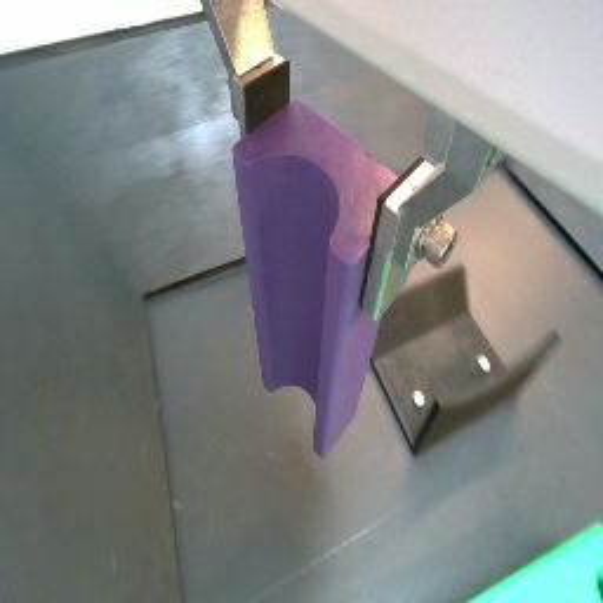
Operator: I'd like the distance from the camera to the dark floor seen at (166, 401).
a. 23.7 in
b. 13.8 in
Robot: b
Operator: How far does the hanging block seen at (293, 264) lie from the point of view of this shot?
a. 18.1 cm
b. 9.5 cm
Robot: a
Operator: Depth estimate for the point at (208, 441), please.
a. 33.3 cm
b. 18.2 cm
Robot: a
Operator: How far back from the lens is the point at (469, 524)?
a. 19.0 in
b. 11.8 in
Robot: b
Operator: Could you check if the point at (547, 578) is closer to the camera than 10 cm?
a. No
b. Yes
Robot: a
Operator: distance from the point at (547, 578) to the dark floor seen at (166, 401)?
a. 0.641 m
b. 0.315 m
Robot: b
